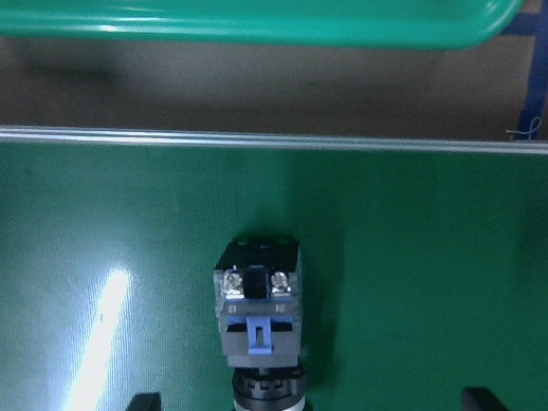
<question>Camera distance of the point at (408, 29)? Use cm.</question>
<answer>The camera sees the point at (408, 29) at a depth of 20.9 cm.</answer>
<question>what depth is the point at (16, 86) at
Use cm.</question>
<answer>From where the picture was taken, the point at (16, 86) is about 25.5 cm away.</answer>
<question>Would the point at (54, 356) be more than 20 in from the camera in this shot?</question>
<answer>nope</answer>
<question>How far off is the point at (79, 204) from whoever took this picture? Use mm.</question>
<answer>Measured from the camera, the point at (79, 204) is 198 mm away.</answer>
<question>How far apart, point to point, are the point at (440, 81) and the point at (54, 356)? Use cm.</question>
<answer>The actual distance between the point at (440, 81) and the point at (54, 356) is close to 22.2 cm.</answer>
